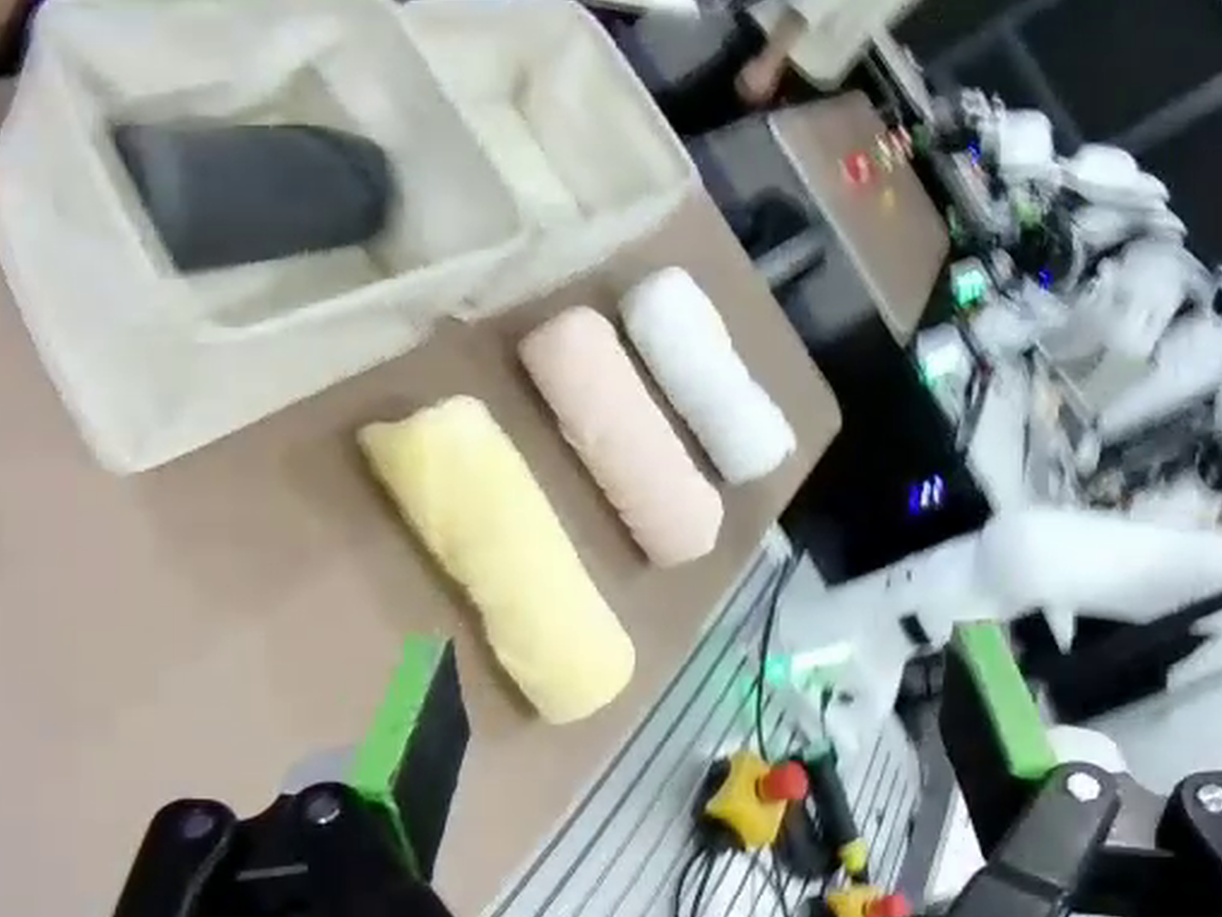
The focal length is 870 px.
The physical width of the yellow towel at (460, 480) comes out to 7.1 centimeters.
distance from the yellow towel at (460, 480) to the white towel at (674, 323) is roughly 33.5 centimeters
Comparing the yellow towel at (460, 480) and the white towel at (674, 323), the more distant object is the white towel.
At full length, the yellow towel at (460, 480) measures close to 21.3 centimeters.
